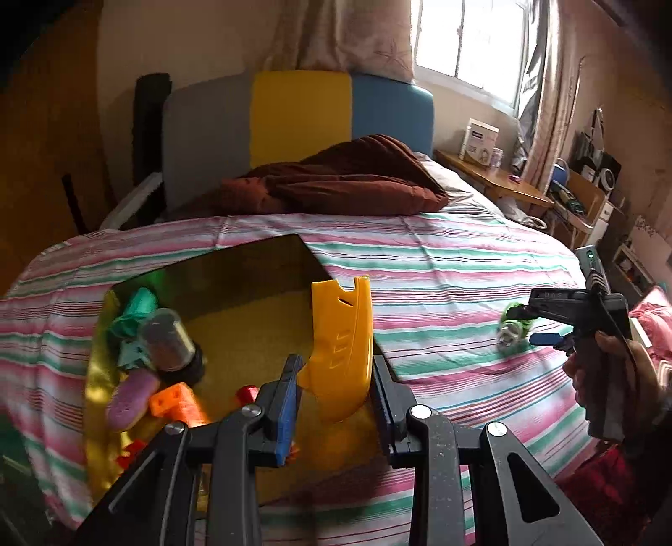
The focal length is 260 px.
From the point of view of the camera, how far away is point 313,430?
8.07 inches

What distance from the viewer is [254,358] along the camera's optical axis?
0.254m

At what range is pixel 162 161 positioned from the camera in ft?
2.473

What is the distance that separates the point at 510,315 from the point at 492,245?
0.887 feet

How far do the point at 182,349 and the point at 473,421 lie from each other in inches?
11.49

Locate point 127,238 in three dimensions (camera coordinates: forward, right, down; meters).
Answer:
(0.408, -0.437, -0.117)

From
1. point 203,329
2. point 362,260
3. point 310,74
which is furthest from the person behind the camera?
point 310,74

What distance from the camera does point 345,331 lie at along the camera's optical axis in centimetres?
11.0

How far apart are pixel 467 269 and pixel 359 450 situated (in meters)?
0.354

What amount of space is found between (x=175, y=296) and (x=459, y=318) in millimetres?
385

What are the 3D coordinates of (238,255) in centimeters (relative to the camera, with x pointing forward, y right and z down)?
(31.5, -12.2, -5.0)

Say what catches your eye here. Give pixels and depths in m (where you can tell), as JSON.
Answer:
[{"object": "clear jar", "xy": [170, 342]}, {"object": "box", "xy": [235, 269], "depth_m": 0.326}, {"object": "striped sheet", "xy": [441, 269], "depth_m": 0.398}, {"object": "orange block", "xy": [174, 399], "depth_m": 0.181}, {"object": "green plug", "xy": [513, 326], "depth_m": 0.284}, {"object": "yellow shell", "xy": [342, 349], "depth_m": 0.105}]

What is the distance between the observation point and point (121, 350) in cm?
21.4

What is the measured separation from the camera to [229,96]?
0.688m

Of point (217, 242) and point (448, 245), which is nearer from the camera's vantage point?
point (217, 242)

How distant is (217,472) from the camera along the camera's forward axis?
0.048 m

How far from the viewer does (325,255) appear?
0.382 metres

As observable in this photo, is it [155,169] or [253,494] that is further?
[155,169]
